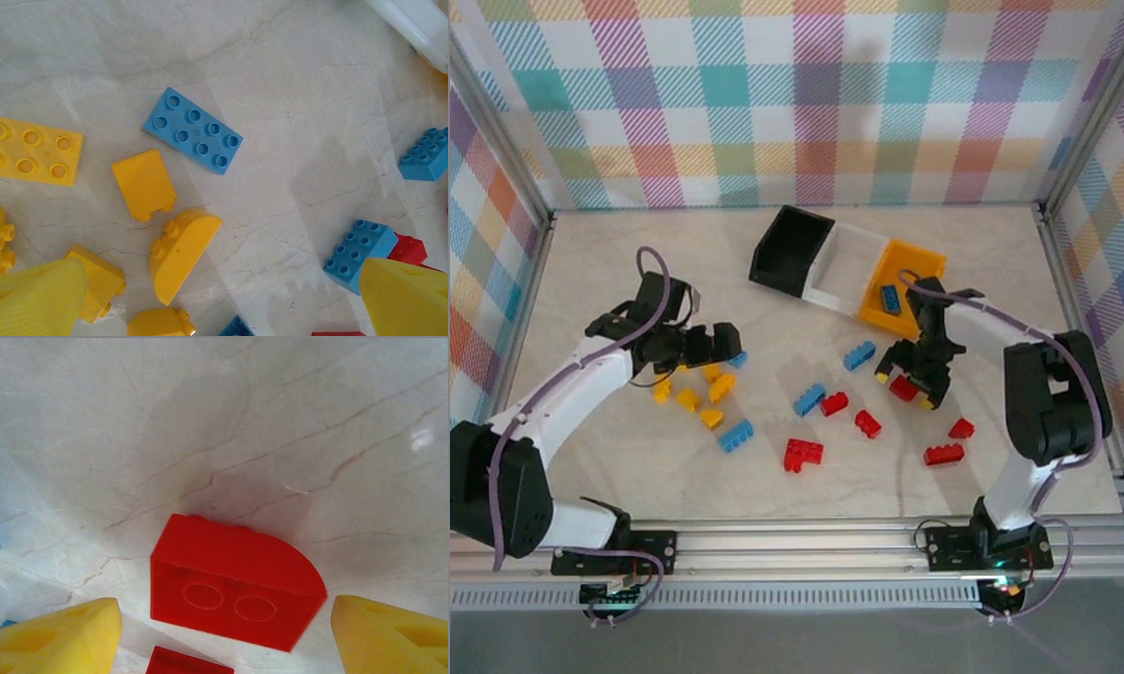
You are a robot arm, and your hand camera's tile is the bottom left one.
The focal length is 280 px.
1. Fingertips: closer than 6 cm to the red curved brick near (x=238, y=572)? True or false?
true
